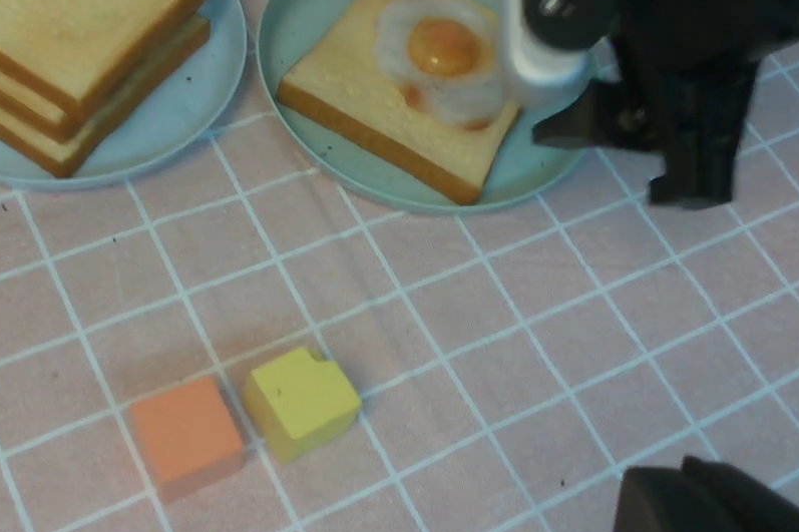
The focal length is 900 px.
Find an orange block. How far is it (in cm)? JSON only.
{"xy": [181, 420], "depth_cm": 36.9}
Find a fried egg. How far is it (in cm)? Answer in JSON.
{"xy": [435, 37], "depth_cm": 49.1}
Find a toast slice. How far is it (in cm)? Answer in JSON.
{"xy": [61, 157], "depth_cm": 42.9}
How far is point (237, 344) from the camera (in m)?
0.435
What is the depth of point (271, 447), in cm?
40.7
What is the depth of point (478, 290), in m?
0.483
